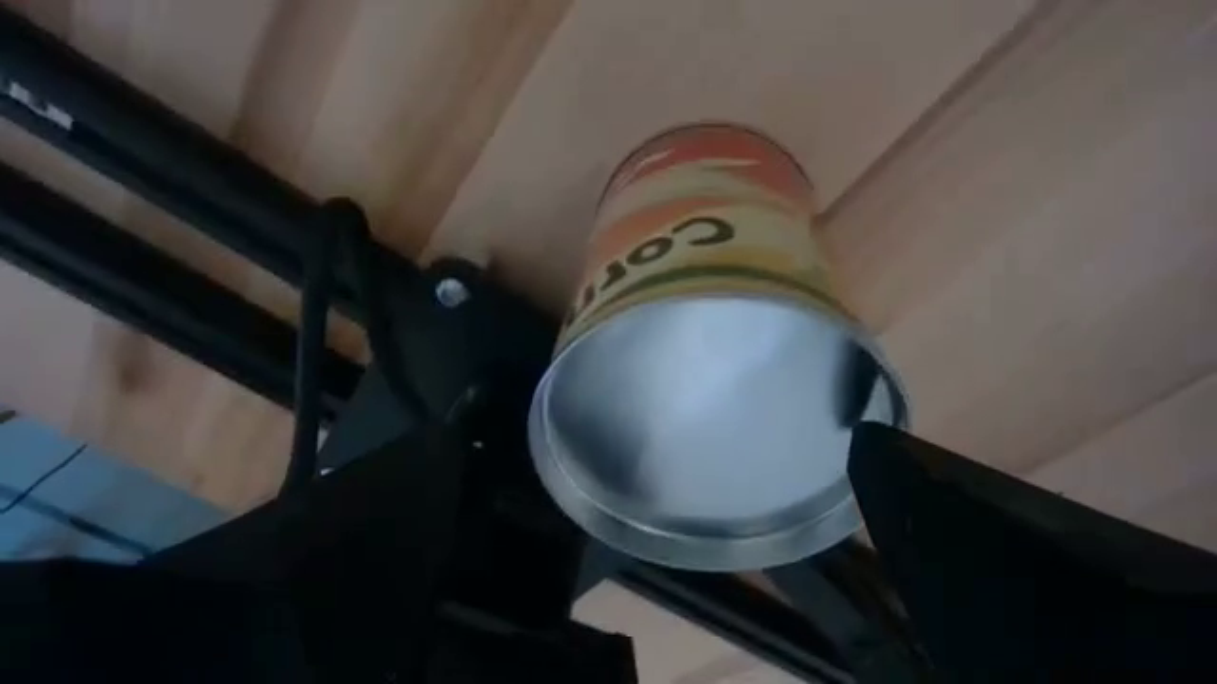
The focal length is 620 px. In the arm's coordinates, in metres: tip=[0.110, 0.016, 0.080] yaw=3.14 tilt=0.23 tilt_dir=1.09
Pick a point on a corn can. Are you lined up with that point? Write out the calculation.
Corn can: pixel (708, 361)
Where the gripper would land: (670, 435)
Offset right in the image ≈ 0.006 m
Offset up in the image ≈ 0.016 m
Image right, in the arm's axes = (cos(yaw), sin(yaw)) = (cos(3.14), sin(3.14)) = (-1.000, 0.002)
Image up, in the arm's axes = (-sin(yaw), cos(yaw)) = (-0.002, -1.000)
Move = offset right × image right + offset up × image up = 0.006 × (-1.000, 0.002) + 0.016 × (-0.002, -1.000) = (-0.006, -0.016) m
Target = tip + move = (0.110, 0.016) + (-0.006, -0.016) = (0.104, 0.000) m
Distance to move = √((-0.006)² + (-0.016)²) = 0.017 m
Lined up (within 0.02 m)? 0.017 < 0.02, so yes
